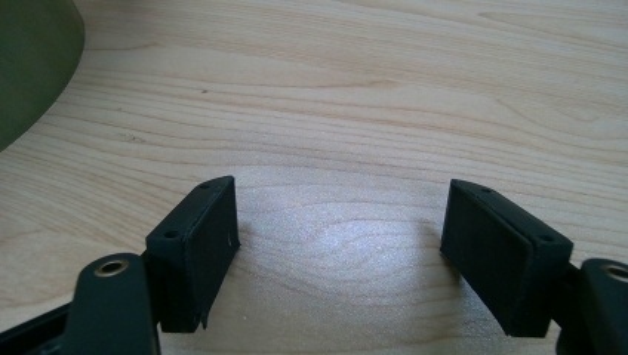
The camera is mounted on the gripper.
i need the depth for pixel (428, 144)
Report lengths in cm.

12.9 cm

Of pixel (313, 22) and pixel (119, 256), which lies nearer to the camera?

Pixel (119, 256)

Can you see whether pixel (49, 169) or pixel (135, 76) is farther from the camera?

Pixel (135, 76)

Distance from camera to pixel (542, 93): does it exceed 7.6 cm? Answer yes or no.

Yes

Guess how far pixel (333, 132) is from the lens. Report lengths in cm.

13.1 cm

